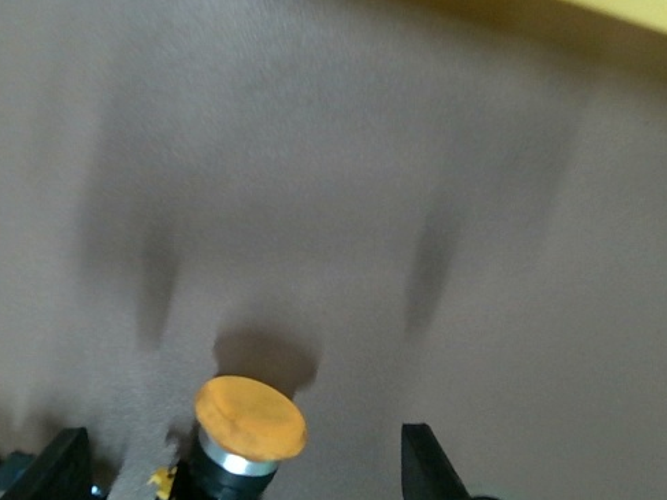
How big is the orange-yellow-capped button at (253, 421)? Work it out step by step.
Real span ≈ 3.7 cm
Endpoints: (197, 393), (302, 445)
Apparent span = √((302 − 197)² + (445 − 393)²) = 117 px
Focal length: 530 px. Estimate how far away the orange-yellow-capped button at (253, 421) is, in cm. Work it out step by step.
Depth = focal length × real span / apparent span = 530 × 3.7 / 117 = 16.8 cm
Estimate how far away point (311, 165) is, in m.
0.176
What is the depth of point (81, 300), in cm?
18.4
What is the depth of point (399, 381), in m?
0.191
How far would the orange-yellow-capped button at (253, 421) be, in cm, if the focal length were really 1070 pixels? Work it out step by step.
Depth = focal length × real span / apparent span = 1070 × 3.7 / 117 = 33.8 cm
